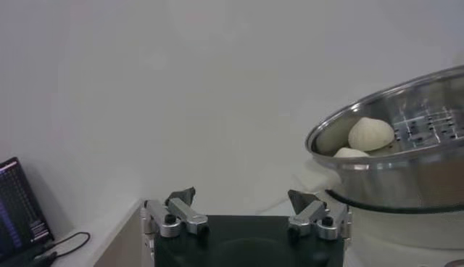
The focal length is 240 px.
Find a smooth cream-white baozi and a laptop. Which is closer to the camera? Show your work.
Smooth cream-white baozi: at (371, 134), depth ≈ 43.0 cm
Laptop: at (25, 229), depth ≈ 64.8 cm
Depths: 43.0 < 64.8
Closer to the camera: smooth cream-white baozi
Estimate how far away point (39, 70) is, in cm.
62.5
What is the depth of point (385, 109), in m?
0.458
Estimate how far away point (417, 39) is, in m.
0.636
